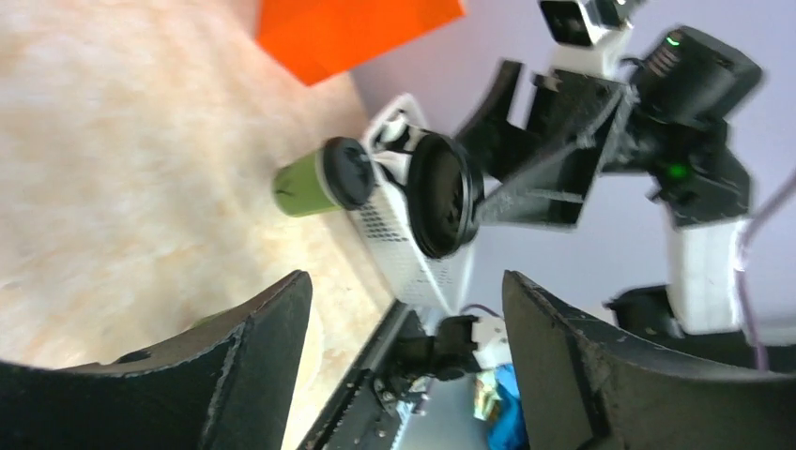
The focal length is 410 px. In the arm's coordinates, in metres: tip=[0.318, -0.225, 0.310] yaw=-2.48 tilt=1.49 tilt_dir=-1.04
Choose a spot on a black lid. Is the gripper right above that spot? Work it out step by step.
Black lid: pixel (346, 161)
Going straight down, the gripper lands at: (53, 368)
Gap right in the image ≈ 0.155 m
Gap up in the image ≈ 0.248 m
Image right, in the arm's axes = (cos(yaw), sin(yaw)) = (cos(-2.48), sin(-2.48)) = (-0.789, -0.614)
Image up, in the arm's axes = (-sin(yaw), cos(yaw)) = (0.614, -0.789)
Move = gap right · image right + gap up · image up = 0.155 · (-0.789, -0.614) + 0.248 · (0.614, -0.789) = (0.030, -0.291) m
Target = tip + move = (0.318, -0.225) + (0.030, -0.291) = (0.348, -0.516) m
Distance to move = √(0.030² + (-0.291)²) = 0.293 m
Lined up (within 0.02 m)? 0.293 ≥ 0.02, so no
